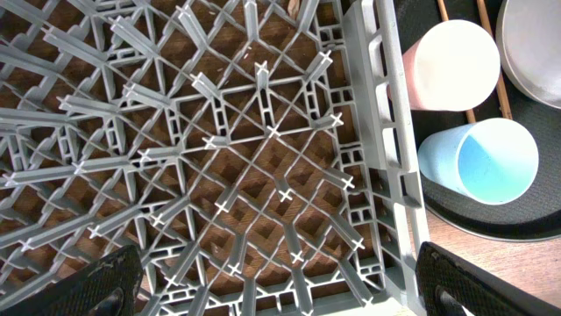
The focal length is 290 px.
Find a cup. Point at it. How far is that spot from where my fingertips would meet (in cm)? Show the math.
Where the fingertips would meet: at (278, 259), depth ≈ 9.5 cm
Cup: at (478, 157), depth ≈ 29.7 cm
Ahead = object depth − fingertip depth = 29.7 − 9.5 = 20.2 cm
Right of the fingertips ≈ 20.8 cm
Down from the fingertips ≈ -3.5 cm
Distance = √(ahead² + right² + down²) = √(20.2² + 20.8² + (-3.5)²) = 29.2 cm
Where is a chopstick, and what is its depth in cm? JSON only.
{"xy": [484, 17], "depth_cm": 32.3}
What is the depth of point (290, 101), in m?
0.31
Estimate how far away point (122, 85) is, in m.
0.30
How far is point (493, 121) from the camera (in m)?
0.25
